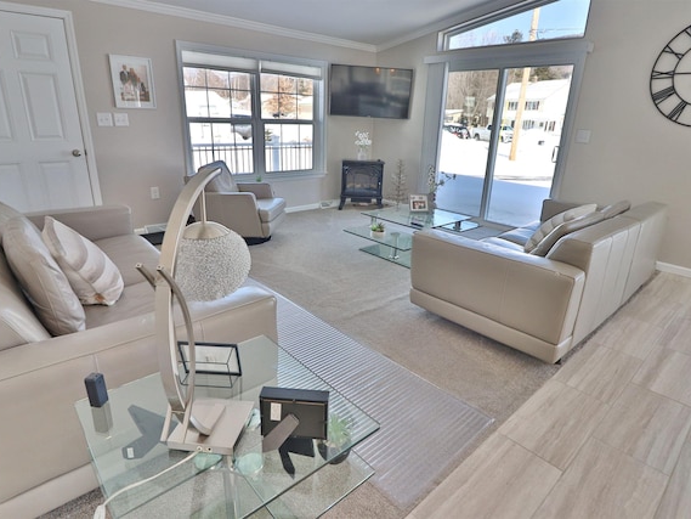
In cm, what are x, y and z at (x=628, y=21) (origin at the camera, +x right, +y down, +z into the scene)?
(261, -220, 361)

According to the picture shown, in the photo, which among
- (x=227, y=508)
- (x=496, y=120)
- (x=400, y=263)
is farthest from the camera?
(x=496, y=120)

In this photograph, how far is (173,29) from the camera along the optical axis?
4123mm

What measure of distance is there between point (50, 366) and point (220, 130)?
4.20 meters

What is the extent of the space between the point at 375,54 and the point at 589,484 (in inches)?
235

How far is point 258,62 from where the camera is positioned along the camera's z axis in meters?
4.81

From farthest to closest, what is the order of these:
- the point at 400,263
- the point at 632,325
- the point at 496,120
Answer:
1. the point at 496,120
2. the point at 400,263
3. the point at 632,325

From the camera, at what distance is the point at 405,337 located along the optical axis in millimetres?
2538

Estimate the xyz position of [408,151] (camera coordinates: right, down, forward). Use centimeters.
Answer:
(94, -162, 589)

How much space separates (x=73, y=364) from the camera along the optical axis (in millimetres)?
1188

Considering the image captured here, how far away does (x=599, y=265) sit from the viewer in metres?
2.17

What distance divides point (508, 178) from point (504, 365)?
132 inches

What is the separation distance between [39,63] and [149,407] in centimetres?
381

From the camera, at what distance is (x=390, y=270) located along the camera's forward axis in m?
3.62

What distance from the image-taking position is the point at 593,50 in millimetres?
3877

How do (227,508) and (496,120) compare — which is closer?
(227,508)

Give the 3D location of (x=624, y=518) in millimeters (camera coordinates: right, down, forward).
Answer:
(987, 915, 1383)

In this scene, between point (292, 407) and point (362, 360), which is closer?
point (292, 407)

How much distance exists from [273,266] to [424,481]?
8.14ft

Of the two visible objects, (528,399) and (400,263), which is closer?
(528,399)

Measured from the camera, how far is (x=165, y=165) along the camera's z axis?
443 cm

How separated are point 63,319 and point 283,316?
4.85 feet

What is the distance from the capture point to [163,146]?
4368 millimetres
